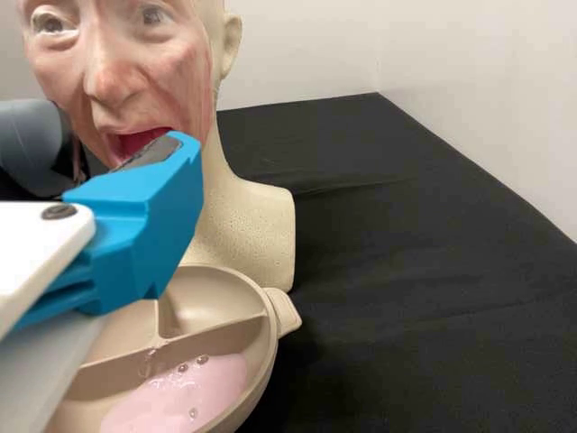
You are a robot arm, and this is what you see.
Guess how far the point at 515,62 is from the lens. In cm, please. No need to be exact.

45

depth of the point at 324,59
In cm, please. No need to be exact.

90

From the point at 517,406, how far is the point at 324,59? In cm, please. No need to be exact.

80

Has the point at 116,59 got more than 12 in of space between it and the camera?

no

